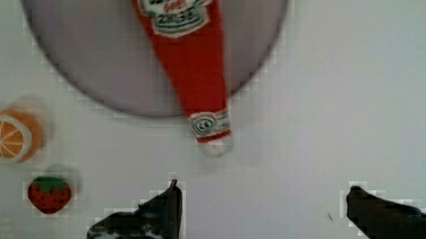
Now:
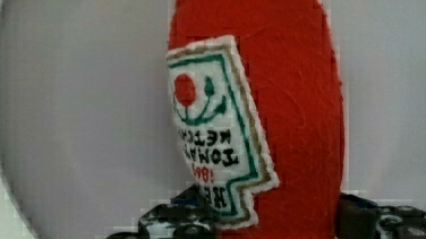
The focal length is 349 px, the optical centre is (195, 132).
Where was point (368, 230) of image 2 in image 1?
on the gripper
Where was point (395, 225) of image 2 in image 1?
on the gripper
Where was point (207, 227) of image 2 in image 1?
on the gripper
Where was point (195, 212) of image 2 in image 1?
on the gripper
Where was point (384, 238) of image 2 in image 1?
on the gripper
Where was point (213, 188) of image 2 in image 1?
moved
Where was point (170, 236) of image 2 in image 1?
on the gripper
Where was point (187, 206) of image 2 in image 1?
on the gripper
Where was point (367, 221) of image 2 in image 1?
on the gripper
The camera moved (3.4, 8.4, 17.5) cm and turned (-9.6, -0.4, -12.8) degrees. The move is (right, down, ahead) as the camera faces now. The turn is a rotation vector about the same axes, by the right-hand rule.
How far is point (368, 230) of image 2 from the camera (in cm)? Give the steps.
Same point in image 1: it moves with the camera, so can't triangulate
Depth by eye ~ 12.6 cm
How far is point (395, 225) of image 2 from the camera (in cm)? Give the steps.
Same point in image 1: it moves with the camera, so can't triangulate
Depth by eye ~ 11.7 cm
